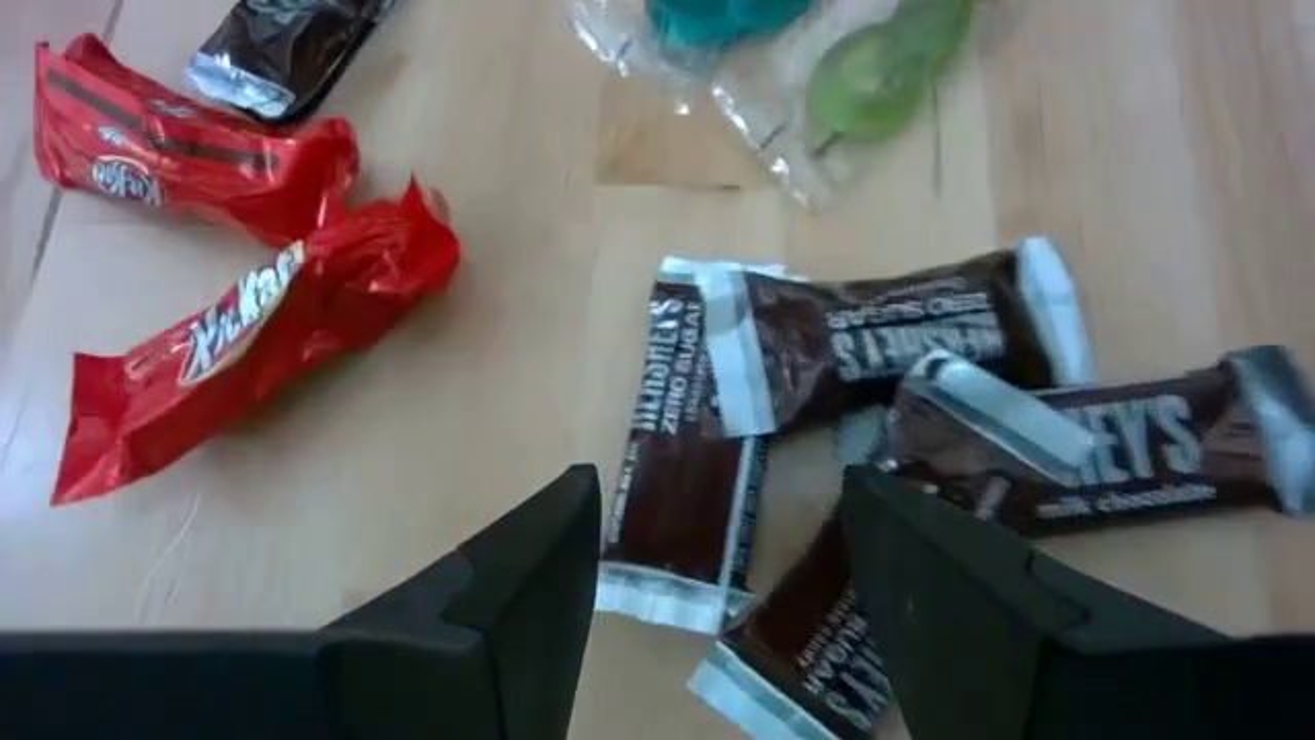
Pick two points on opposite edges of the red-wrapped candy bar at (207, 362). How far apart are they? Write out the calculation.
Real span ~ 8.2 cm
Endpoints: (67, 441), (447, 228)
Span in the image = sqrt((447 - 67)**2 + (441 - 228)**2) = 436 px
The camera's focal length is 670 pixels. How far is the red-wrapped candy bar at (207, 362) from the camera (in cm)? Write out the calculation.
Depth = focal length * real span / span in the image = 670 * 8.2 / 436 = 12.6 cm
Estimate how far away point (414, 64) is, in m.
0.164
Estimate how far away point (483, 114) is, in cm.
15.9
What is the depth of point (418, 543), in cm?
13.4
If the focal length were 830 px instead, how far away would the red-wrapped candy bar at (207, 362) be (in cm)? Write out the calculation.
Depth = focal length * real span / span in the image = 830 * 8.2 / 436 = 15.6 cm
